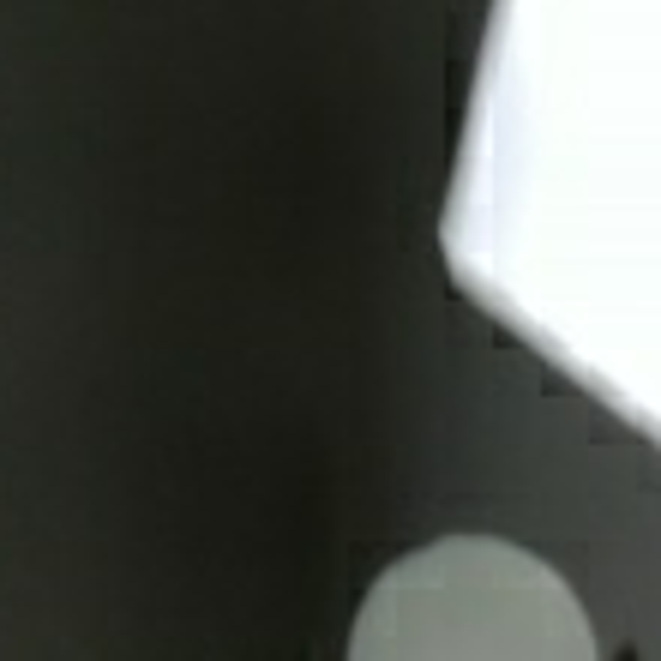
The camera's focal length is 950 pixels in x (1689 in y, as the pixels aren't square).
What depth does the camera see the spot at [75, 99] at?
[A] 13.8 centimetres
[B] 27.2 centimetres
[A]
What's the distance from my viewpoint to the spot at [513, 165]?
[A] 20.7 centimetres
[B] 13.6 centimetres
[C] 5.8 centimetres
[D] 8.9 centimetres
[B]
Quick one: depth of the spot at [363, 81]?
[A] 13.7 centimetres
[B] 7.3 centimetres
[A]
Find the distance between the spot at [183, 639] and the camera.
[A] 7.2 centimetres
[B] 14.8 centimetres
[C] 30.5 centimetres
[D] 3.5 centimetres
[B]
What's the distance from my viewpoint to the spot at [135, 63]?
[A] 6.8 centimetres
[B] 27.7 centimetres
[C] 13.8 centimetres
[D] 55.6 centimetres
[C]
